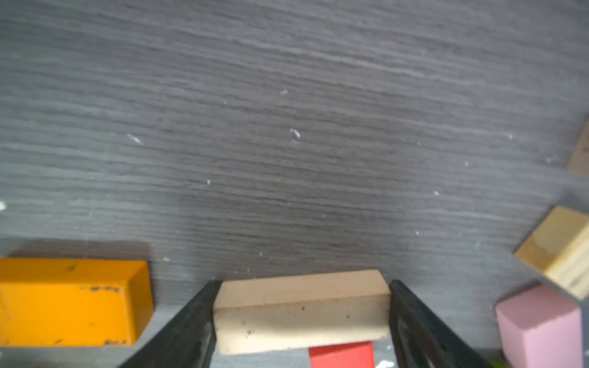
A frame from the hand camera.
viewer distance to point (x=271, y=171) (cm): 8.5
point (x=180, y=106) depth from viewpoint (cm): 7.7
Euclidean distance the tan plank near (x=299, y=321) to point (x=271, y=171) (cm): 5.8
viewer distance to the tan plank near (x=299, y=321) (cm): 8.4
